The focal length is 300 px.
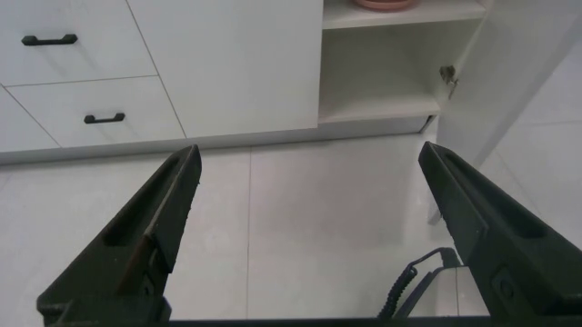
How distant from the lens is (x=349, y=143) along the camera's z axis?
3.326ft

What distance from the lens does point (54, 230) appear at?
83.1 centimetres

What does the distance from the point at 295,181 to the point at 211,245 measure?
308mm

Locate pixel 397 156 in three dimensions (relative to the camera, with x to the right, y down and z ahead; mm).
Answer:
(364, -39, 976)

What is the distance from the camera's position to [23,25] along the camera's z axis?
617 mm

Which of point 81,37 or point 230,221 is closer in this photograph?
point 81,37

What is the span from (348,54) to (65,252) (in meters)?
1.10

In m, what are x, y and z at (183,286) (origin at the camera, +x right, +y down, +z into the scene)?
(-0.258, 0.292, 0.730)

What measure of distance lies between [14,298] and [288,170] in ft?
2.54

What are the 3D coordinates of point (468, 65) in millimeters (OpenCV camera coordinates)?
(467, -265, 752)

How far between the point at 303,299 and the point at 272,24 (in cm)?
63.6

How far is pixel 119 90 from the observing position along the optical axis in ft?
2.46

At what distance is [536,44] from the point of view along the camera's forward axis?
56.8cm

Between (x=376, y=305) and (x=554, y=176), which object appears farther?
(x=554, y=176)

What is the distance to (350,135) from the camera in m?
1.02

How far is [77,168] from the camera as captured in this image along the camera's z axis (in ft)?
3.19

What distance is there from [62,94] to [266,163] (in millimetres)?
578

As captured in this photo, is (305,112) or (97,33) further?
(305,112)

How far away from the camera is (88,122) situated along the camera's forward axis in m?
0.80

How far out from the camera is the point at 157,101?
0.79 m

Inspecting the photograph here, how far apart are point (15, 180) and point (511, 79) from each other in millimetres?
1421
